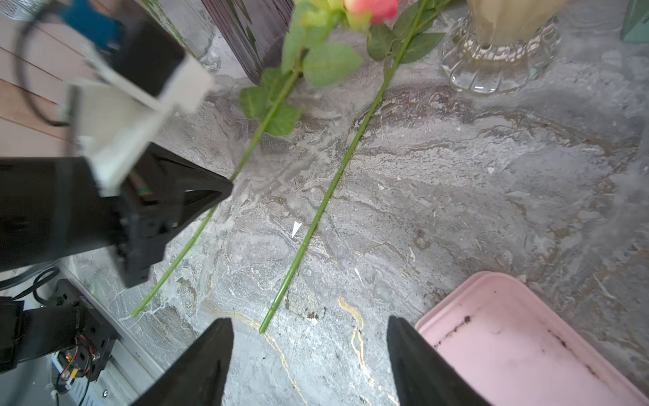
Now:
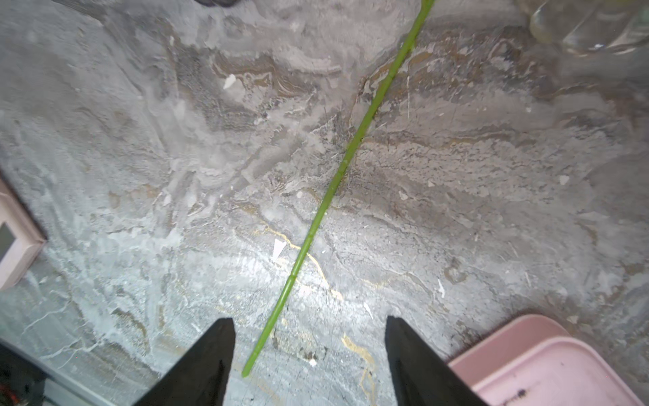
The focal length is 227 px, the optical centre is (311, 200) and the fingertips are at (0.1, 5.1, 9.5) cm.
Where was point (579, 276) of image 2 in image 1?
[518, 240]
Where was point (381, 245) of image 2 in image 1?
[366, 222]
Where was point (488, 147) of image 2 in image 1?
[435, 152]
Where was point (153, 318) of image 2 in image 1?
[203, 284]
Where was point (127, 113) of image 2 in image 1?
[217, 148]
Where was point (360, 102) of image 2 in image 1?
[352, 132]
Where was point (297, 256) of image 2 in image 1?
[308, 232]
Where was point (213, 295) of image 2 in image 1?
[247, 264]
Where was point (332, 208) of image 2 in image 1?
[333, 198]
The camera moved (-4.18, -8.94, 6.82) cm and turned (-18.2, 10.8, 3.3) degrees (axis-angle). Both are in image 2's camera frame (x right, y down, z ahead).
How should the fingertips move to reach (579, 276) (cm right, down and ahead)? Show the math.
Same point in image 1: (518, 240)
Lens distortion: small
Corrected for the turn = (518, 240) rotated by (18.2, -10.8, -3.3) degrees = (451, 157)
Disparity in x = 451 − 579 = -128 px
Pixels from centre = 451 − 311 = 140 px
Depth = (focal length × move right − pixels from centre × move ahead) / disparity = (227 × (-4.18) − 140 × 6.82) / (-128) = (-948.86 − 954.8) / (-128) = -1903.66 / (-128) = 14.9 cm
Right of the camera ≈ 17.6 cm
Down from the camera ≈ 4.7 cm
Offset = (right, down, depth) − fingertips = (17.6, 4.7, 14.9) − (0.1, 5.1, 9.5) = (17.5, -0.4, 5.4) cm
Would the fingertips close on that exact spot? no
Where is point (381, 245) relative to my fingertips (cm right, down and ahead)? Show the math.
Same point in image 1: (366, 222)
Lens distortion: small
Corrected for the turn = (366, 222) rotated by (18.2, -10.8, -3.3) degrees = (322, 147)
Disparity in y = 147 − 245 = -98 px
Pixels from centre = 147 − 200 = -53 px
Depth = (focal length × move down − pixels from centre × move ahead) / disparity = (227 × (-8.94) − (-53) × 6.82) / (-98) = (-2029.38 − (-361.46)) / (-98) = -1667.92 / (-98) = 17.0 cm
Right of the camera ≈ 5.2 cm
Down from the camera ≈ 3.2 cm
Offset = (right, down, depth) − fingertips = (5.2, 3.2, 17.0) − (0.1, 5.1, 9.5) = (5.1, -1.9, 7.5) cm
Would the fingertips close on that exact spot? no
